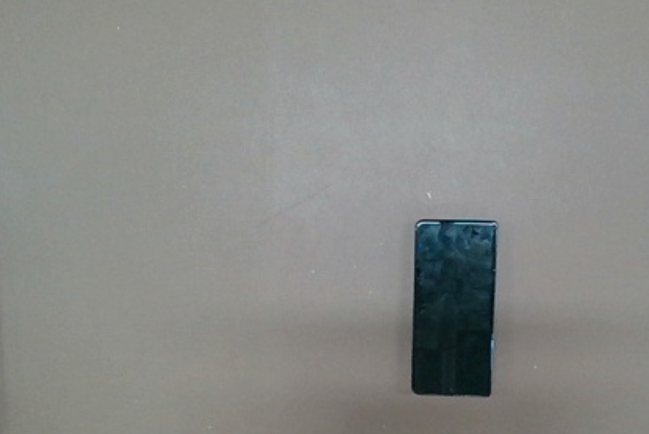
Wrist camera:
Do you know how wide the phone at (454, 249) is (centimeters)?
6.9 cm
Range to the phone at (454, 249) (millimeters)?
532 mm
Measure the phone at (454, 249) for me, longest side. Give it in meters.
0.156 m
